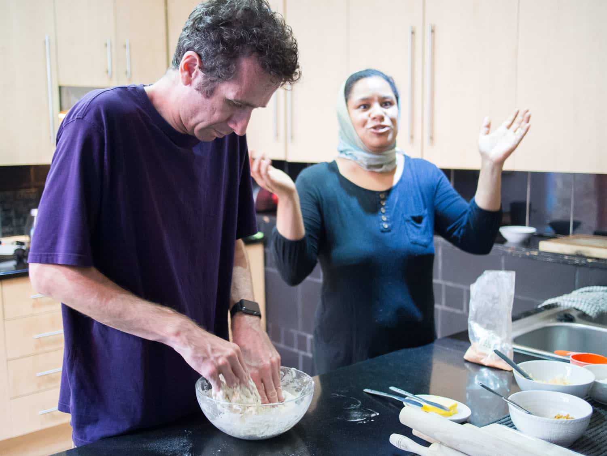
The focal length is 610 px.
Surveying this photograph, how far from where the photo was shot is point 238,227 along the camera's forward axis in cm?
149

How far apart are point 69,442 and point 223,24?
240 cm

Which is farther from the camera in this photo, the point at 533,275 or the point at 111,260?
the point at 533,275

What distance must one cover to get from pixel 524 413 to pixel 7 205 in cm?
291

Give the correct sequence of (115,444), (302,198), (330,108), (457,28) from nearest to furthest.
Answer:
(115,444) < (302,198) < (457,28) < (330,108)

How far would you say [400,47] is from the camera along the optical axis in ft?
8.07

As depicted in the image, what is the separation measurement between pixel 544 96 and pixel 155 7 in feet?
7.18

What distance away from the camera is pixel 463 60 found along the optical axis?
2268mm

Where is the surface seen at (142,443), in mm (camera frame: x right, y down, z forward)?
(-290, 387, 1101)

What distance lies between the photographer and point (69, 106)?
3068 millimetres

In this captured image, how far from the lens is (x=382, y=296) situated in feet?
5.75

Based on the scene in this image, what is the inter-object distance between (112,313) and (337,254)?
843mm

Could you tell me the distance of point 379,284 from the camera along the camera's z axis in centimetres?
176

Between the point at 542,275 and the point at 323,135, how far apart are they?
1.18 meters

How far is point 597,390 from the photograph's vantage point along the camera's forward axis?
126cm

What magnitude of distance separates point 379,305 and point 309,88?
1498mm

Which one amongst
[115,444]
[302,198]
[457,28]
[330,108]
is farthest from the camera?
[330,108]

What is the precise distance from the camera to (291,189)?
1562mm

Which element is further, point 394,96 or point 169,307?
point 394,96

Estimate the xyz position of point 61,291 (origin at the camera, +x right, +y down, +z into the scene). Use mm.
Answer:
(-421, 110, 1064)

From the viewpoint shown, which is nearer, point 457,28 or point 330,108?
point 457,28

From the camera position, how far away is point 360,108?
6.14 ft

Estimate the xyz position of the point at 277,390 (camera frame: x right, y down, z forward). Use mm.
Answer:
(-51, 315, 1185)
